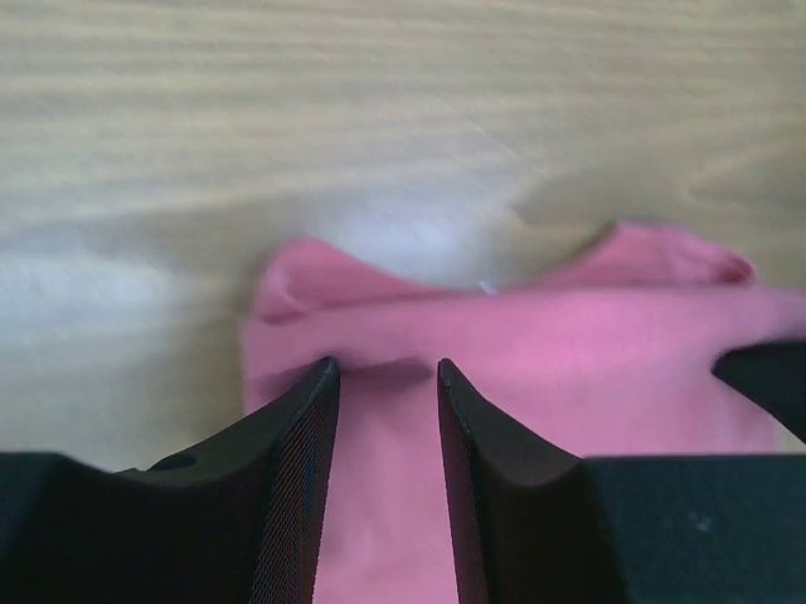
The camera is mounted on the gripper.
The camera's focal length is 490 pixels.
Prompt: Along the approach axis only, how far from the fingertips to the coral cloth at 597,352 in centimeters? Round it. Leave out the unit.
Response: 4

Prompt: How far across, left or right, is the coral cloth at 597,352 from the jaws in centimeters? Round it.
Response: right by 9

